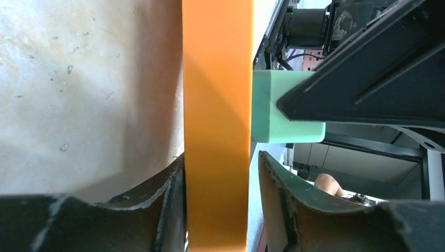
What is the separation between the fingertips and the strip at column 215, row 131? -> Approx. 43 millimeters.
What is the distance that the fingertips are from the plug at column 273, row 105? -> Approx. 47 millimeters.
